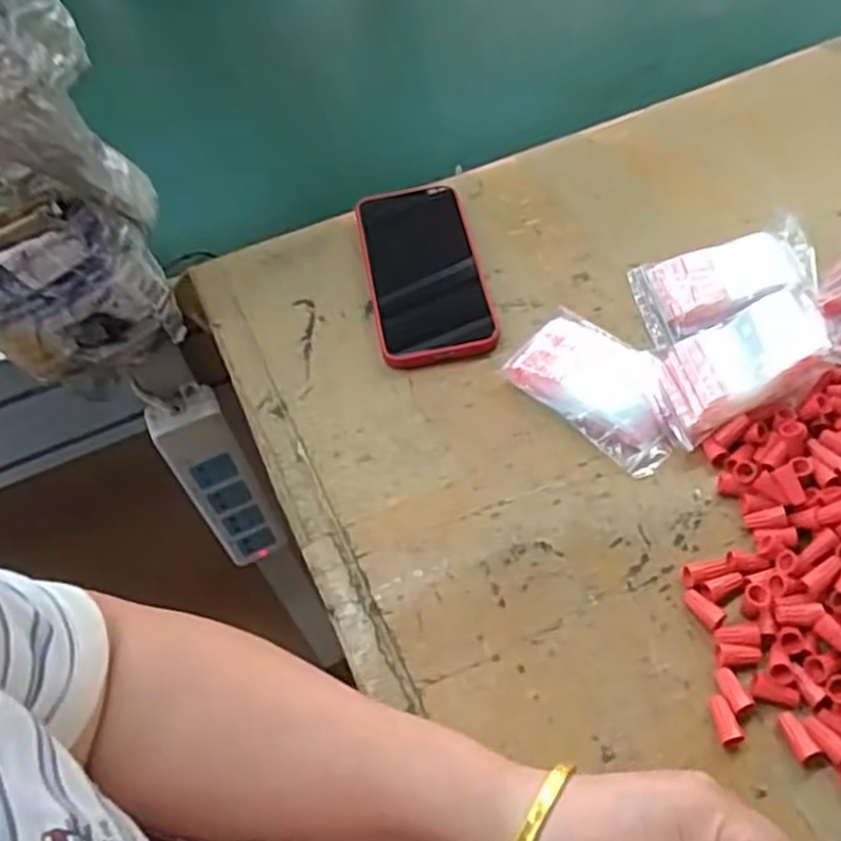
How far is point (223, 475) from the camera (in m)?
0.68
